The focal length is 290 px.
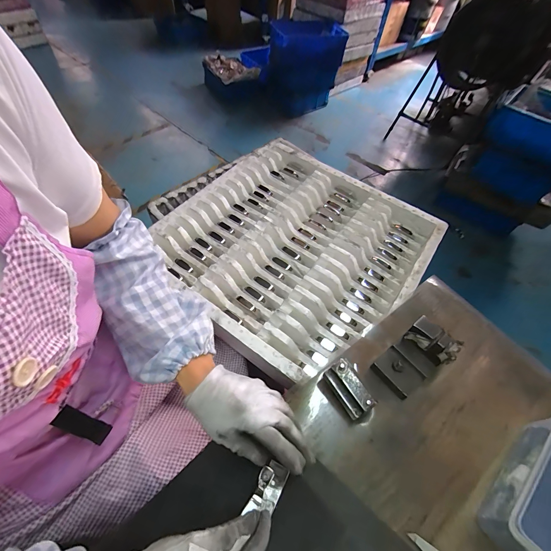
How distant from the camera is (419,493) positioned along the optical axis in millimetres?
357

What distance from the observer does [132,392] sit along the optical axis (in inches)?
17.17

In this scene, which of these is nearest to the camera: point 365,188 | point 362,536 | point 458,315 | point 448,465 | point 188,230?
point 362,536

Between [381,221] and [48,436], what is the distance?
0.72m

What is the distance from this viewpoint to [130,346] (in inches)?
14.37

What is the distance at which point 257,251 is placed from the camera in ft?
2.09

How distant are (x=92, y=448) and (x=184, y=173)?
2.07m

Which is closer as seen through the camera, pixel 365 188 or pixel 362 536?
pixel 362 536

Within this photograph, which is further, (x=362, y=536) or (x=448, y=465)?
(x=448, y=465)

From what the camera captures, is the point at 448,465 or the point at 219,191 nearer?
the point at 448,465

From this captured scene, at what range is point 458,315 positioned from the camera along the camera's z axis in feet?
1.63

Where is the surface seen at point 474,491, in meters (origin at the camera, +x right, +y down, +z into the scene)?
(0.254, 0.277, 0.365)

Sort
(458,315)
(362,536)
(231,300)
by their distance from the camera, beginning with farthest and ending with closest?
(231,300) > (458,315) > (362,536)

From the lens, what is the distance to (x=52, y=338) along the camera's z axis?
0.23 metres

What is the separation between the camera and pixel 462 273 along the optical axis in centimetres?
182.8

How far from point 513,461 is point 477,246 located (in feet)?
5.79

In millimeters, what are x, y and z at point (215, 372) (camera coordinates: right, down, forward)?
(-73, 119, 349)

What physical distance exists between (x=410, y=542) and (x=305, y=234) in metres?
0.55

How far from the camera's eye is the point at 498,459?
386 mm

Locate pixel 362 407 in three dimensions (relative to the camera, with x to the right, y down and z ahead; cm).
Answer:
(11.1, 16.8, 36.3)

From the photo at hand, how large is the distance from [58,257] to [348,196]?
70.5 centimetres

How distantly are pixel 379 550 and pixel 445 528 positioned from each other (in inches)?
3.51

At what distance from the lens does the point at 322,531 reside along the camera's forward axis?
325mm
